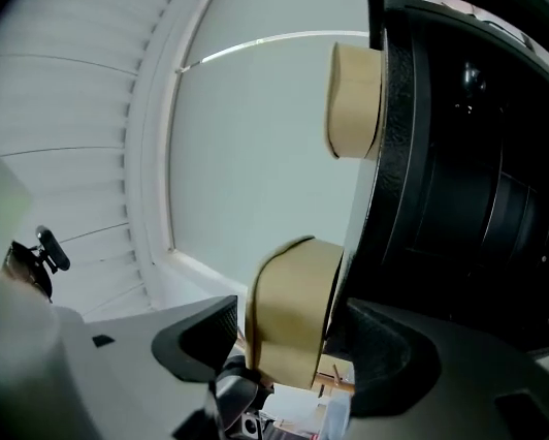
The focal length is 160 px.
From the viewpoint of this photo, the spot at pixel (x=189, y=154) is 1.129m away.
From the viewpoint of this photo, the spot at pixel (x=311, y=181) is 0.775m away.
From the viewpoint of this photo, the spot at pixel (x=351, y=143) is 0.129m away.
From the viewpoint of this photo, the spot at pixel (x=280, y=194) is 0.858m away.
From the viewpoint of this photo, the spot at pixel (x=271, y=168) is 0.852m away.
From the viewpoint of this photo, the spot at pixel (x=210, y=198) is 1.105m away.
